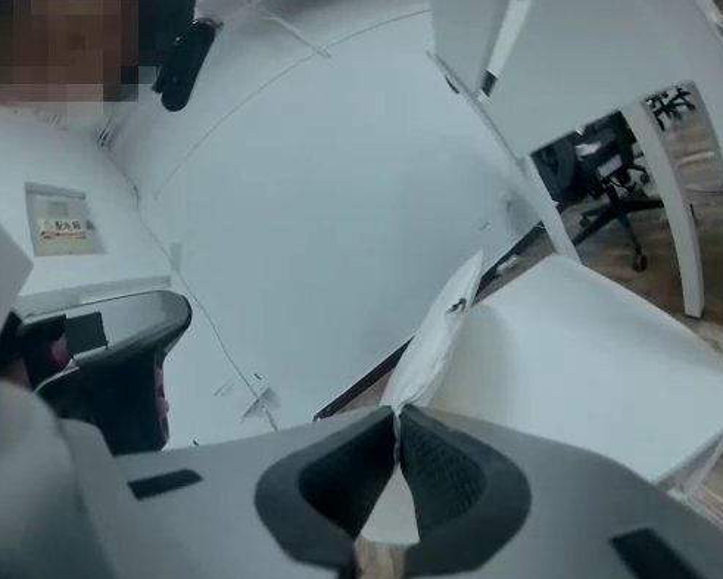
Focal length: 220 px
I'd like the distance from the camera to point column 295, row 280. (in metres) Number only.
1.31
closest to cam between point column 259, row 206 and point column 589, row 240?
point column 589, row 240
Work out how far point column 220, row 239 is from the camera's viewpoint. (in metres) Number only.
1.31
How far off is point column 295, row 280 from point column 357, row 316, in metres? Number only.
0.42
Tell me the distance between the camera and point column 357, row 316. (in metres) Number only.
1.32
If you stretched a string from point column 589, row 240 straight to point column 388, row 333, how long would it be, in metres? Number only.
1.23
